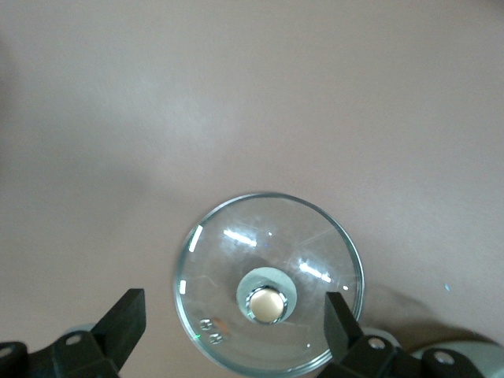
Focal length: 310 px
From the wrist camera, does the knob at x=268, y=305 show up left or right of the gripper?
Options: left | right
right
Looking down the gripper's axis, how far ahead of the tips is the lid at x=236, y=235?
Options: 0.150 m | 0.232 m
0.232 m
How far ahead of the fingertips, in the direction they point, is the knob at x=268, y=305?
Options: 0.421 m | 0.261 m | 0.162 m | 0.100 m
0.162 m
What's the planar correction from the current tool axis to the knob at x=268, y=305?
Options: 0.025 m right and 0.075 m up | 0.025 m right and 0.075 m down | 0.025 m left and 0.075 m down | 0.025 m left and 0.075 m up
0.025 m right and 0.075 m down
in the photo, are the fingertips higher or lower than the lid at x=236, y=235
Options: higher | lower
lower
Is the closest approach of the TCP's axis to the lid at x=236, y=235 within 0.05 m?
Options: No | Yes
Yes
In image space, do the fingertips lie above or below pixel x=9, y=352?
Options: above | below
above
